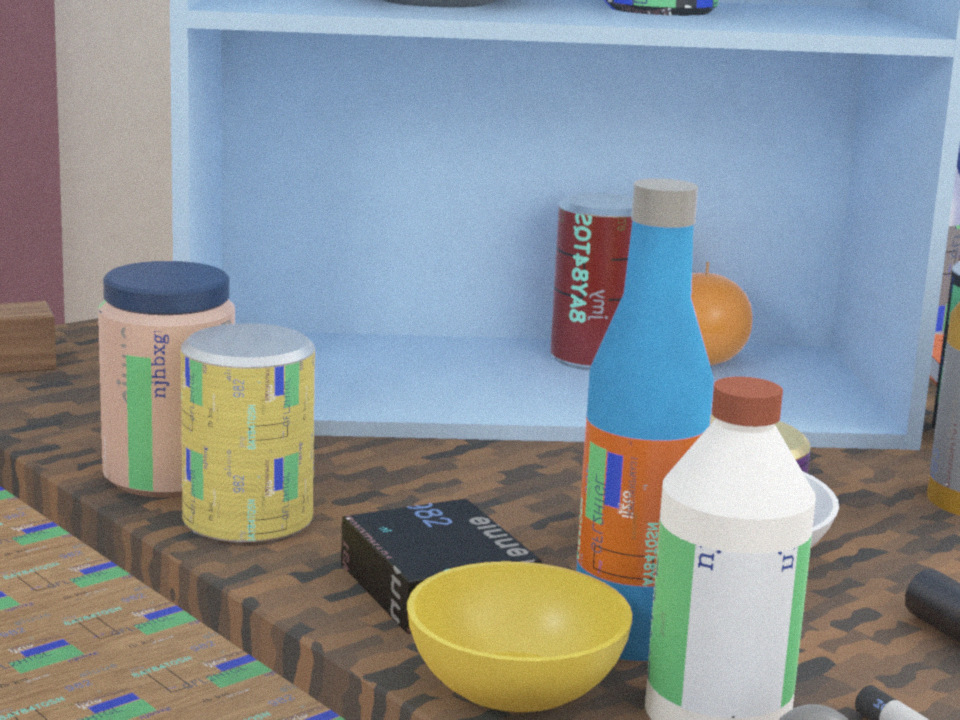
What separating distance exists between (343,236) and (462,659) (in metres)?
0.595

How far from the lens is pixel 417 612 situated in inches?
30.79

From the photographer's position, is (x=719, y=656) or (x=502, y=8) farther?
(x=502, y=8)

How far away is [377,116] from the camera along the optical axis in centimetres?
124.9

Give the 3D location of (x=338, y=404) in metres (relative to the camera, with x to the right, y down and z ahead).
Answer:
(-0.096, 0.030, 1.135)

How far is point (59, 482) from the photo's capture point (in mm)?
1008

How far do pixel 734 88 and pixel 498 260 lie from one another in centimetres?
22.1

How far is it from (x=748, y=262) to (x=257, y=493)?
525mm

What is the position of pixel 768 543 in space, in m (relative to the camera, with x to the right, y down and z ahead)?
(0.124, 0.079, 0.714)

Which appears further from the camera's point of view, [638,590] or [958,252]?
[958,252]

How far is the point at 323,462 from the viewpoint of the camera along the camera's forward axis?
1058 millimetres

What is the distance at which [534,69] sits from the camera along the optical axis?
4.081ft

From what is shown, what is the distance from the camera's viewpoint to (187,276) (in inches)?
38.76

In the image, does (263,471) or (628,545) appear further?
(263,471)

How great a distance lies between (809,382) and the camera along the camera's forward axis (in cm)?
122.7

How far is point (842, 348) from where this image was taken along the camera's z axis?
1.287 meters

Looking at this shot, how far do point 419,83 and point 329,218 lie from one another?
0.123 m
